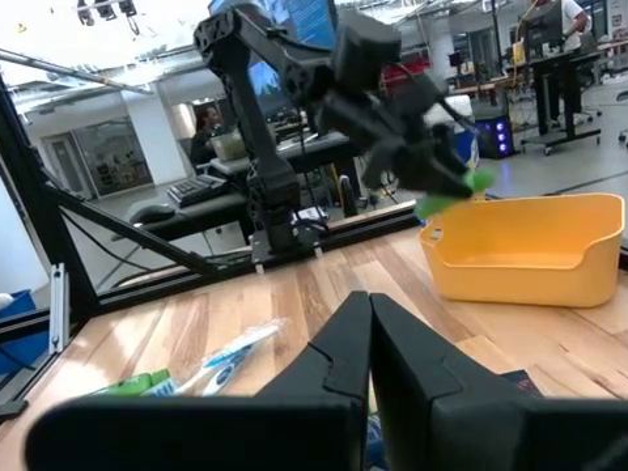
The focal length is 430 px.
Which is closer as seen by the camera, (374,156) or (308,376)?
(308,376)

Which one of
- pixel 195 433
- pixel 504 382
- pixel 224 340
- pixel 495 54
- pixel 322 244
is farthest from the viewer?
pixel 495 54

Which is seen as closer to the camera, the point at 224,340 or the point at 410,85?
the point at 410,85

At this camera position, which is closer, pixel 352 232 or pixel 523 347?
pixel 523 347

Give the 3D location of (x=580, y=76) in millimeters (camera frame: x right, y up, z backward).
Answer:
(2703, 1613, -4199)

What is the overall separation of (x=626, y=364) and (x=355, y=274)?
1.231ft

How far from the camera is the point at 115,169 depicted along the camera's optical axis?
14.831 ft

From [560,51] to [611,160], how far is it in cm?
119.8

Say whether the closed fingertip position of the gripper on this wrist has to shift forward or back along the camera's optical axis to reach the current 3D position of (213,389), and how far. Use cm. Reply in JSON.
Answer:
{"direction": "forward", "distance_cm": 33.2}

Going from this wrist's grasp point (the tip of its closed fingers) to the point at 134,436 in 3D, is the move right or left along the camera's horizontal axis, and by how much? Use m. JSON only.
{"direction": "left", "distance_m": 0.030}

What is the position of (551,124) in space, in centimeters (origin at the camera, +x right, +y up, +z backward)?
(252.9, 117.6, -442.4)

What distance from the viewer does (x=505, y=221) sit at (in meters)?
0.55

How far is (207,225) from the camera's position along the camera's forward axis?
117.2 centimetres

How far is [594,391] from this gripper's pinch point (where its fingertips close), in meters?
0.30

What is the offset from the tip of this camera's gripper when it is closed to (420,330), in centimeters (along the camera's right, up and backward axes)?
(0.6, 0.1, 2.8)

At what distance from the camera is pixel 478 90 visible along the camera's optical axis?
4.42 meters

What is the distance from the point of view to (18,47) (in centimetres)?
416.4

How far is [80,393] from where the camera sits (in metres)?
0.52

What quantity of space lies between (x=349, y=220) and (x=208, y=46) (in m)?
0.40

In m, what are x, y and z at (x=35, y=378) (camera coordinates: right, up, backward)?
(-0.374, -0.193, -0.582)

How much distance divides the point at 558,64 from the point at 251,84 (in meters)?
4.48

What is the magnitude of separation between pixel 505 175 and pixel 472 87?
107.3 cm

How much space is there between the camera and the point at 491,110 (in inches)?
171.86

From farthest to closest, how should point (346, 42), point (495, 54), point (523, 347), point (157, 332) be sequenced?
1. point (495, 54)
2. point (157, 332)
3. point (346, 42)
4. point (523, 347)

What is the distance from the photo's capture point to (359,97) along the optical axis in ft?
1.62

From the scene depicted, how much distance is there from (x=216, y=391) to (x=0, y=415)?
0.903ft

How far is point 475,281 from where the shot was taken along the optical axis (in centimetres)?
46.3
